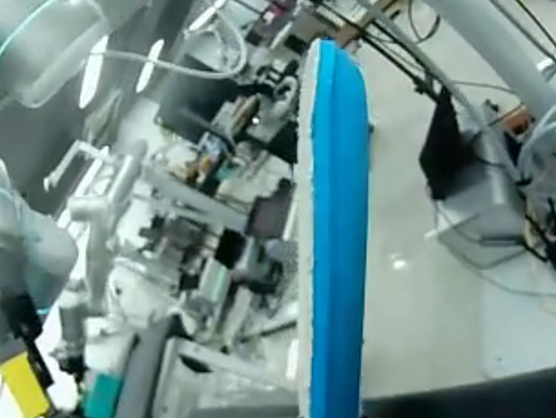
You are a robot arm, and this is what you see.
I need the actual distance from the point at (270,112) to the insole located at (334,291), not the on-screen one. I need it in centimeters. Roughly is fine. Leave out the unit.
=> 233
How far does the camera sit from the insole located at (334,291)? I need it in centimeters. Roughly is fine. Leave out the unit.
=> 8
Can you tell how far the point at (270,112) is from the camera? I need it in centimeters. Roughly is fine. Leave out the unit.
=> 232
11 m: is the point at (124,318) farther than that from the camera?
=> no
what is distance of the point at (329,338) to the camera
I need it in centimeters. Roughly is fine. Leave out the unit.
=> 7
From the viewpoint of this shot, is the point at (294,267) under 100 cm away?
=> no
